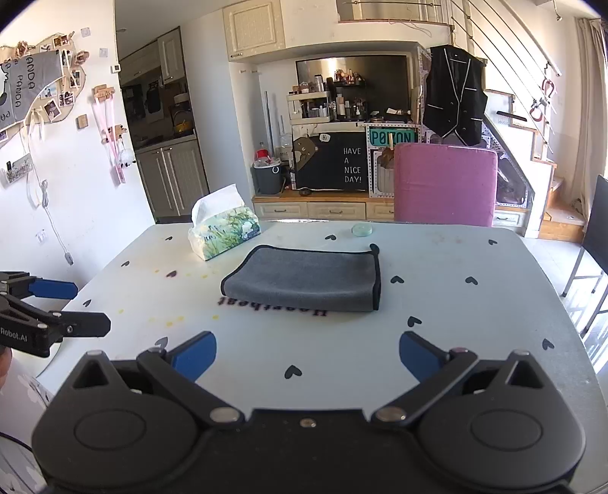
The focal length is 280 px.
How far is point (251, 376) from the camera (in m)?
0.390
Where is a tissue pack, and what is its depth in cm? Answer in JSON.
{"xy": [224, 224], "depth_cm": 68.6}
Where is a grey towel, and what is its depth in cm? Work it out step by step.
Position in the image: (342, 282)
Endpoints: (225, 277), (380, 277)
Size in pixels = 380 − 225 = 155 px
True size ≈ 29.9 cm
Depth = focal length × true size / size in pixels = 280 × 29.9 / 155 = 54.0 cm
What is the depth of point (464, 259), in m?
0.569
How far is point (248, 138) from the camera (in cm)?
226.1
